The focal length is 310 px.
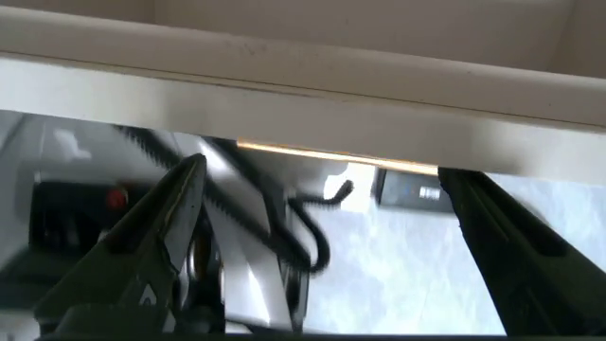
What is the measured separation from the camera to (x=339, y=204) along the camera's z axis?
0.725 metres

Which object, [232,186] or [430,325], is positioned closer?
[232,186]

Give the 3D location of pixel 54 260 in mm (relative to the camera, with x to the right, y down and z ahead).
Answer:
(-308, 113, 386)

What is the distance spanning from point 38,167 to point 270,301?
1.373 feet

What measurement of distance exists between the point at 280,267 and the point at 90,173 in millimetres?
324

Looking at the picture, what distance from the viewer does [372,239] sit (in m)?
0.758

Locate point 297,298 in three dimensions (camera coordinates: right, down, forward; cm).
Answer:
(-0.6, 23.8, 57.0)

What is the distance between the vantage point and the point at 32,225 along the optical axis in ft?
1.656

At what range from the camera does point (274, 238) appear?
481 mm

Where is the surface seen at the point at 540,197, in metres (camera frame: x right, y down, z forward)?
(0.545, 0.064, 0.702)

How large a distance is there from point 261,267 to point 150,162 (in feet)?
0.769

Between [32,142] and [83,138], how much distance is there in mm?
86

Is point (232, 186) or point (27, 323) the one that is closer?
point (27, 323)

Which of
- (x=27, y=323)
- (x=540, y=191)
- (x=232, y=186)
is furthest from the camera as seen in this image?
(x=540, y=191)

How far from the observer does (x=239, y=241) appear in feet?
1.573

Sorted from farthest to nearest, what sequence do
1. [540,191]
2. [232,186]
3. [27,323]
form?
[540,191] → [232,186] → [27,323]

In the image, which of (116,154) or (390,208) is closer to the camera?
(116,154)

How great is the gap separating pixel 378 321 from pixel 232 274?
55.1 centimetres

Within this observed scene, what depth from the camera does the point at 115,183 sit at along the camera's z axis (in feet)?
1.532

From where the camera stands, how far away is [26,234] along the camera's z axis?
51.2 cm

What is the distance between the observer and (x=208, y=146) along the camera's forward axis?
1.398 feet

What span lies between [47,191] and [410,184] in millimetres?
665

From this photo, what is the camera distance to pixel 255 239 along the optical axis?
478 millimetres
